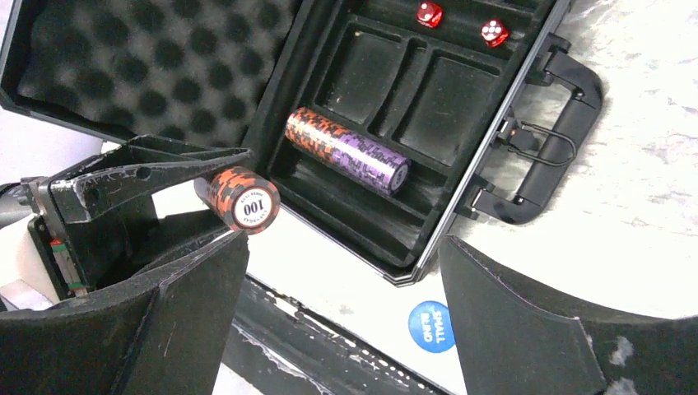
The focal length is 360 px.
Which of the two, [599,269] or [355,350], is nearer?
[599,269]

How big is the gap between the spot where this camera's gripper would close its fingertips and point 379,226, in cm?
21.6

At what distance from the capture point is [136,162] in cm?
23.9

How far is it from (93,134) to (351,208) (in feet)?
0.824

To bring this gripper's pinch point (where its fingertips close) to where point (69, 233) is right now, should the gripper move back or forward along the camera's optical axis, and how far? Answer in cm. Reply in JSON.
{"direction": "forward", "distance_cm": 2.9}

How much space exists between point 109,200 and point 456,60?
0.301m

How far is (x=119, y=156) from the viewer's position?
224 mm

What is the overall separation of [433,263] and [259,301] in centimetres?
23.0

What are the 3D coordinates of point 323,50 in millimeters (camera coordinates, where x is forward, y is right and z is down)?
(374, -34, -152)

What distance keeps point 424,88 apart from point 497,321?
0.979ft

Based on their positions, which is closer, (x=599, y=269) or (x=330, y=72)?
(x=599, y=269)

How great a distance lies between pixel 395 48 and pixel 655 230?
278 millimetres

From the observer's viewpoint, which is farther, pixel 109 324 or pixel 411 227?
pixel 411 227

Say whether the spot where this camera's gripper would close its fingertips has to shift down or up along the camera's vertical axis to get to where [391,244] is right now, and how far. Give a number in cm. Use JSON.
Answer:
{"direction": "down", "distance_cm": 2.8}

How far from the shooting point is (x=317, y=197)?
1.279ft

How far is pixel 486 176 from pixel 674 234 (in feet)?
0.472

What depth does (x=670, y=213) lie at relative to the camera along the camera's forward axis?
27.0 cm

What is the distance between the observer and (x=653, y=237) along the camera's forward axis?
0.897ft

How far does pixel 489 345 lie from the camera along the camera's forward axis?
94 mm

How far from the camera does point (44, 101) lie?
12.02 inches

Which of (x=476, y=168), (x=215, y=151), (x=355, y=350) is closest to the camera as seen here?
(x=215, y=151)

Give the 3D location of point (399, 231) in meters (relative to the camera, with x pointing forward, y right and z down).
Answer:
(0.354, 0.044, 0.036)

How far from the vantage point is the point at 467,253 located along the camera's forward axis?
0.115 meters

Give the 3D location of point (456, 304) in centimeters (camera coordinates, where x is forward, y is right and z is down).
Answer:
(12.5, 3.5, 3.8)

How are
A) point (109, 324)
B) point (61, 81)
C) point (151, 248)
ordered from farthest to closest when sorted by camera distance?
point (61, 81) → point (151, 248) → point (109, 324)

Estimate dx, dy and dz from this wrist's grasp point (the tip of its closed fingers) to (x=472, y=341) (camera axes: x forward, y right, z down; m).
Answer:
(-0.041, 0.041, 0.025)

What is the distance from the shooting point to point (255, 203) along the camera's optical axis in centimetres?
23.6
